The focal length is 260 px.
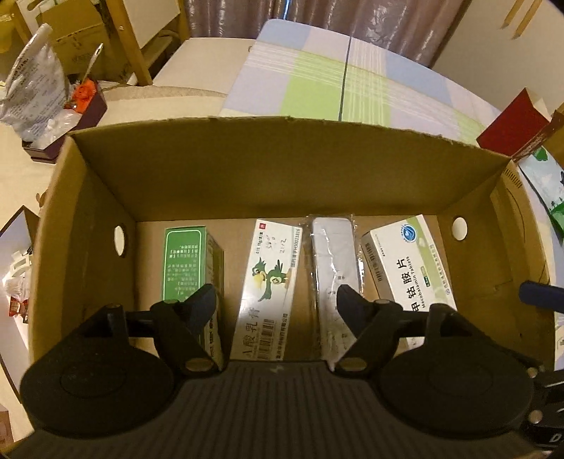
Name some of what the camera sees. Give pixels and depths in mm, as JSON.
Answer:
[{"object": "cardboard box", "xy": [282, 166], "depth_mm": 165}]

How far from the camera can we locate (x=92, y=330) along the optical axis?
0.072m

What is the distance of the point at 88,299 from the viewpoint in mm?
121

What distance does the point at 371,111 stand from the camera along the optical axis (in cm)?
31.9

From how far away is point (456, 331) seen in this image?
0.072 meters

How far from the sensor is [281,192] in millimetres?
199

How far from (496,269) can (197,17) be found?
5.157ft

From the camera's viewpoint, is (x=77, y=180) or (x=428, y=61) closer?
(x=77, y=180)

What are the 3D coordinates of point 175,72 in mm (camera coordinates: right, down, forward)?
(-353, -529, 755)

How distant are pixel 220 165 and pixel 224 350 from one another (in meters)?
0.140

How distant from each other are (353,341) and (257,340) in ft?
0.265

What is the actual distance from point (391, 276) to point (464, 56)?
1226 millimetres

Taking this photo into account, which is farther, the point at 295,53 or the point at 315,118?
the point at 295,53

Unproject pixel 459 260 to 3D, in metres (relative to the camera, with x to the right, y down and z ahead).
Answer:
(0.197, 0.038, 0.232)

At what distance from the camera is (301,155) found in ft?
0.513

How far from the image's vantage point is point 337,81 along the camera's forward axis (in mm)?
333

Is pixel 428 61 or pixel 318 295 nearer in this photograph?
pixel 318 295

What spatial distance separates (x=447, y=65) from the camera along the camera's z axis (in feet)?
3.015
